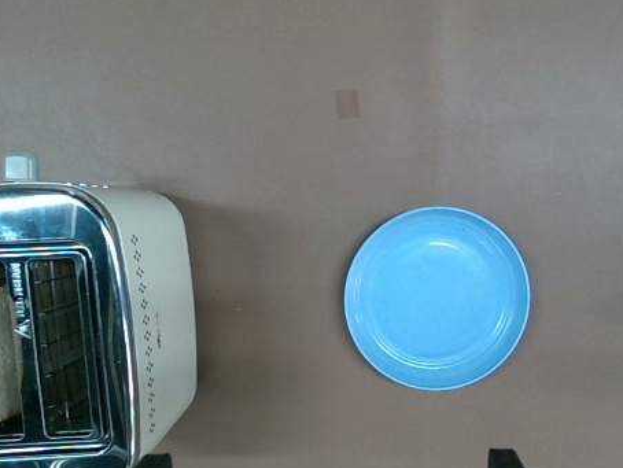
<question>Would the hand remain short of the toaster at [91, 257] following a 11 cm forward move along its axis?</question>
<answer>Yes.</answer>
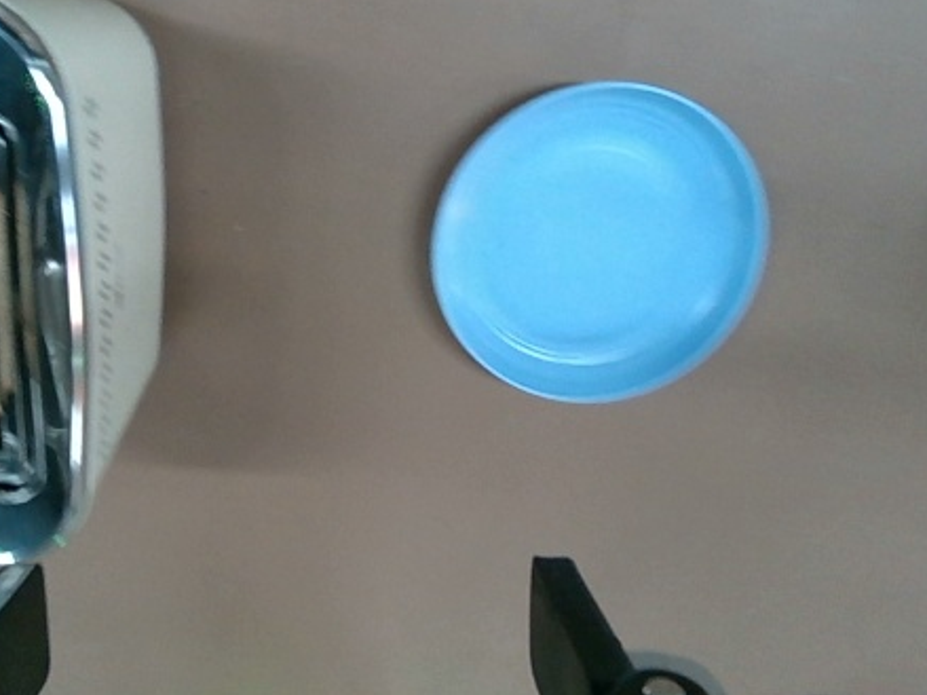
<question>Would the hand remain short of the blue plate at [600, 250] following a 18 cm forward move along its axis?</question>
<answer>Yes.</answer>
